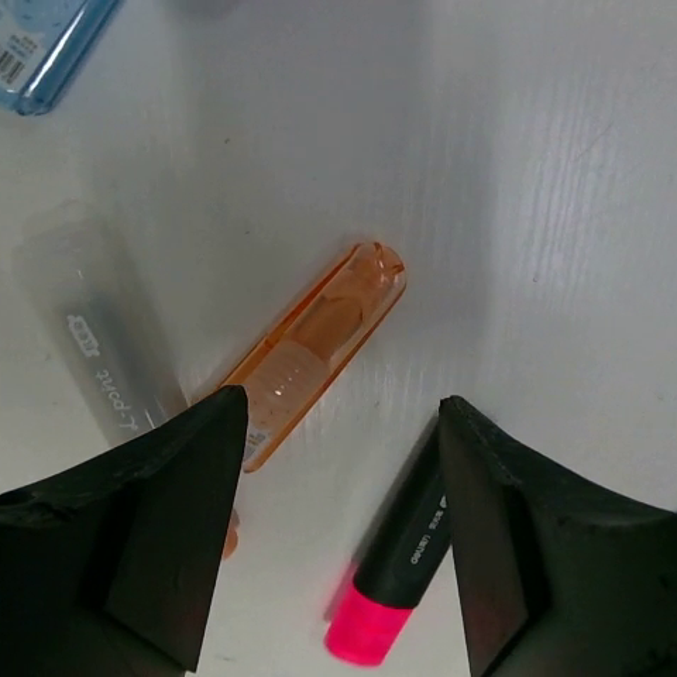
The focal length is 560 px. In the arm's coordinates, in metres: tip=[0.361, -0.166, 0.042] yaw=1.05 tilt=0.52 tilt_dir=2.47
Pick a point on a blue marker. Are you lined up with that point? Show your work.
Blue marker: pixel (16, 50)
Where the gripper would land: (337, 374)
Error right in the image ≈ -0.072 m
Error up in the image ≈ 0.087 m
Image right, in the arm's axes = (cos(yaw), sin(yaw)) = (cos(1.05), sin(1.05)) = (0.498, 0.867)
Image up, in the arm's axes = (-sin(yaw), cos(yaw)) = (-0.867, 0.498)
Move = error right × image right + error up × image up = -0.072 × (0.498, 0.867) + 0.087 × (-0.867, 0.498) = (-0.111, -0.019) m
Target = tip + move = (0.361, -0.166) + (-0.111, -0.019) = (0.250, -0.185) m
Distance to move = √((-0.111)² + (-0.019)²) = 0.113 m
Lined up (within 0.02 m)? 0.113 ≥ 0.02, so no
